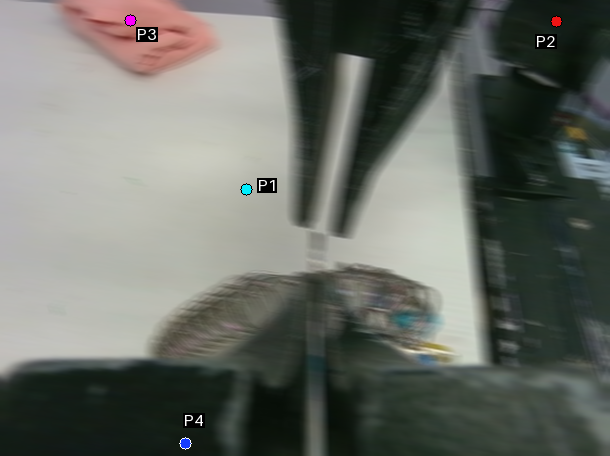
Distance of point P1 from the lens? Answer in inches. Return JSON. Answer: {"answer_in": 15.4}
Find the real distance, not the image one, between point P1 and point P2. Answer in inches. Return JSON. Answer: {"answer_in": 11.2}
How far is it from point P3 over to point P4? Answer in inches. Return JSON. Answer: {"answer_in": 23.3}
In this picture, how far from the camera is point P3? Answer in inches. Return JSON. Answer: {"answer_in": 20.4}
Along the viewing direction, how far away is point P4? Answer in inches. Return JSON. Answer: {"answer_in": 1.2}
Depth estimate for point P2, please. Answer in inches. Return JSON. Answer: {"answer_in": 12.3}
